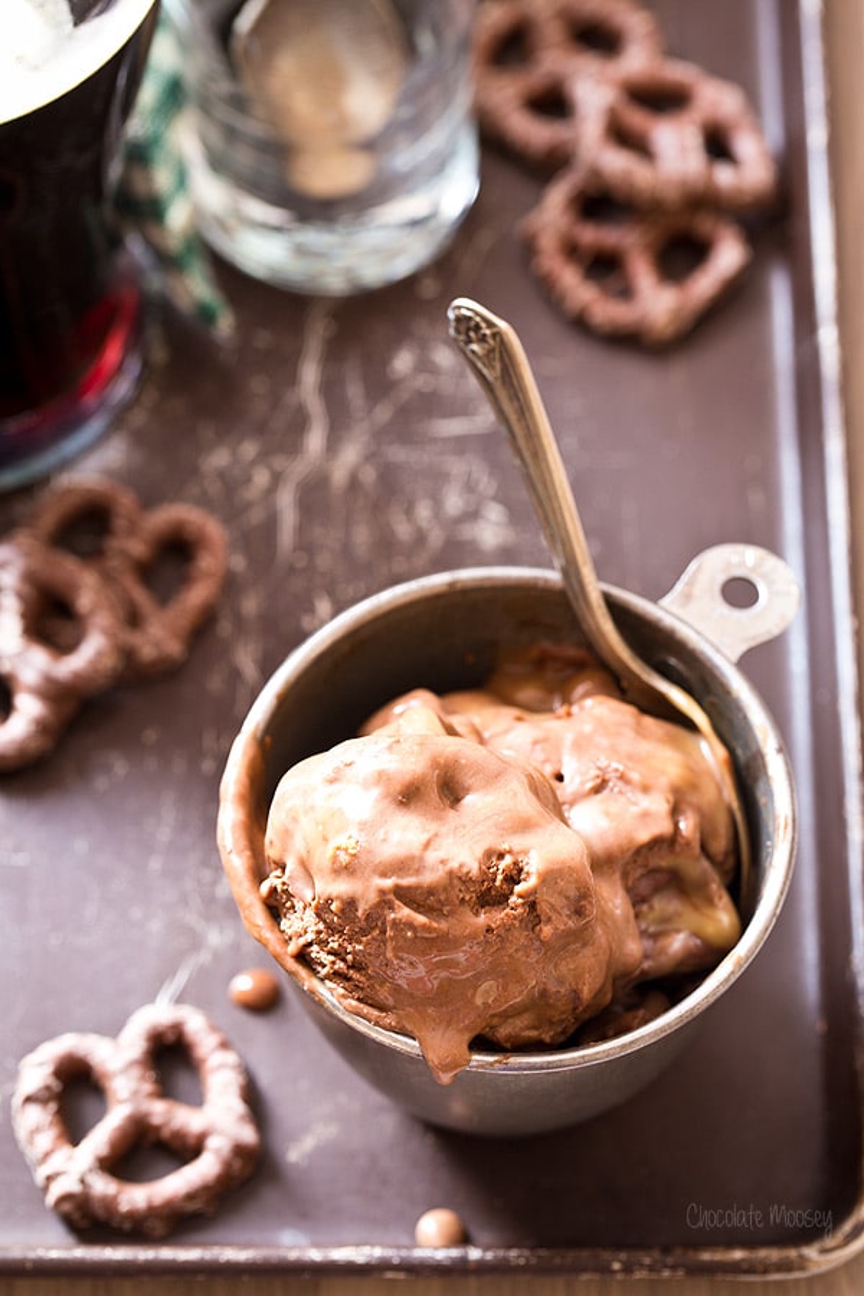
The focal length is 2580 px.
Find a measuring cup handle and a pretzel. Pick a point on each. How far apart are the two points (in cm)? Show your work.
Measuring cup handle: pixel (720, 591), depth ≈ 45.0 cm
Pretzel: pixel (136, 1123), depth ≈ 44.9 cm
Difference in the image plane ≈ 13.8 cm
Depth difference = 45.0 − 44.9 = 0.1 cm
Total distance = √(difference in the image plane² + depth difference²) = √(13.8² + 0.1²) = 13.8 cm
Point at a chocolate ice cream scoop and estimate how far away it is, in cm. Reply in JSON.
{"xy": [445, 893], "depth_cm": 37.7}
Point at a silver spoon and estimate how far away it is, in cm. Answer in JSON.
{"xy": [569, 534], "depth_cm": 42.8}
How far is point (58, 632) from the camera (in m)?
0.50
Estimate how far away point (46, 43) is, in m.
0.44
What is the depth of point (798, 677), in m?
0.50
